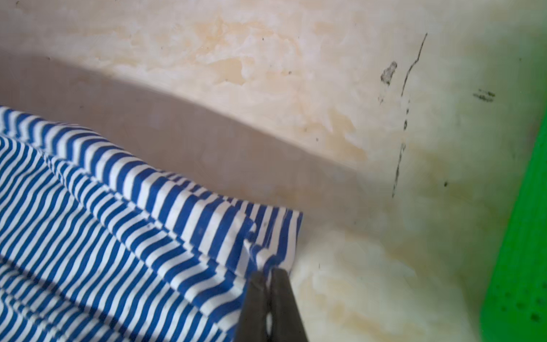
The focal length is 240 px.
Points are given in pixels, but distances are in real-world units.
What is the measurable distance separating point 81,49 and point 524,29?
423 mm

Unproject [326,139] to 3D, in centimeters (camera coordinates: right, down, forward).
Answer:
(4.3, -2.5, 20.1)

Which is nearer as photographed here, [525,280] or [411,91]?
[525,280]

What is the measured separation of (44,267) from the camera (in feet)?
0.619

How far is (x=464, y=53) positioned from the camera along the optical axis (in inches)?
8.16

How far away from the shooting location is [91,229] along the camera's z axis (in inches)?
7.54

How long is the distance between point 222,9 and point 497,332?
0.312 m

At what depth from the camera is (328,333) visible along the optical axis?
0.563 feet

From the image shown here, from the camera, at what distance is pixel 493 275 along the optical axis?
167 millimetres

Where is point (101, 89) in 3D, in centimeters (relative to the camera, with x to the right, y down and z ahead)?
(-17.1, -7.6, 23.2)

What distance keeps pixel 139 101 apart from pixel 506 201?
1.010 ft

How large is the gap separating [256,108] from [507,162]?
19.6 centimetres

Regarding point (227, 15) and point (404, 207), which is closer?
point (404, 207)

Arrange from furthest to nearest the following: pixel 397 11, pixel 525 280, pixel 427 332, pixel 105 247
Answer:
pixel 397 11
pixel 105 247
pixel 427 332
pixel 525 280

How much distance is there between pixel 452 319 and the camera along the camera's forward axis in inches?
6.58

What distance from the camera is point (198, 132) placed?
21.2 centimetres

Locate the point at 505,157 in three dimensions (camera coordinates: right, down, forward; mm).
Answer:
(173, -10, 186)

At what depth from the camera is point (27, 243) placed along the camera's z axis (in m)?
0.193

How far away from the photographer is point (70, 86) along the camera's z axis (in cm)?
23.6

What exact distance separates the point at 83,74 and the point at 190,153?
14.8 centimetres

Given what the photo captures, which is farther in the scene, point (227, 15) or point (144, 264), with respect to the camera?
point (227, 15)

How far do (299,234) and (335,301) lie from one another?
0.047 m

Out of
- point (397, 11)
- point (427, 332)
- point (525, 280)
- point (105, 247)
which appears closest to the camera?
point (525, 280)
